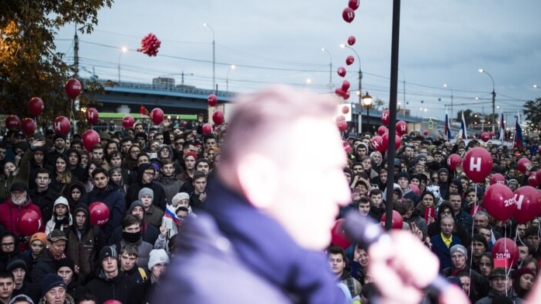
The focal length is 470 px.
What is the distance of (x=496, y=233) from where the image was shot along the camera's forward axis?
7635 millimetres

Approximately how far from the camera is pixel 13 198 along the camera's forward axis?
268 inches

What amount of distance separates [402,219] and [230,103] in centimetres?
618

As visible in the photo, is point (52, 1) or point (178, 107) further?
point (178, 107)

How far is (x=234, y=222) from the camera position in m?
0.97

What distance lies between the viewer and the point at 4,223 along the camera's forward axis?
6.76m

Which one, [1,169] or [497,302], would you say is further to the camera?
[1,169]

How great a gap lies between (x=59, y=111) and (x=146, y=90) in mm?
36536

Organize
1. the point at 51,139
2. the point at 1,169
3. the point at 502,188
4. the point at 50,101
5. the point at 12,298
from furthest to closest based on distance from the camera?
1. the point at 50,101
2. the point at 51,139
3. the point at 1,169
4. the point at 502,188
5. the point at 12,298

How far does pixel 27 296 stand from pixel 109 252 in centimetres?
96

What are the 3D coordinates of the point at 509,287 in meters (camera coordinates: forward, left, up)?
(5.30, -2.67, -1.51)

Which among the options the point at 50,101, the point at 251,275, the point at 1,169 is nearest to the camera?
the point at 251,275

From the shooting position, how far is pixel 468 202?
9.24m

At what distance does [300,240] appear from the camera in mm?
978

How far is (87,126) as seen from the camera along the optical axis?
50.4 feet

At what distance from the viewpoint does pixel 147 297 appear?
5419mm

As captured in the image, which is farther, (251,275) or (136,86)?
(136,86)

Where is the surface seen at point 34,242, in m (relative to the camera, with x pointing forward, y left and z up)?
(6.02, 3.00, -1.15)

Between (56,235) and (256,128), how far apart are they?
5.66 meters

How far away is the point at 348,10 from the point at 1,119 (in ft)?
77.9

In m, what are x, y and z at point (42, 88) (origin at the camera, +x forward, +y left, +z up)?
(14.10, 6.83, 1.92)

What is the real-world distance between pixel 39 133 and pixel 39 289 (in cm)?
1255

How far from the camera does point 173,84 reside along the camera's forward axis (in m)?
56.5
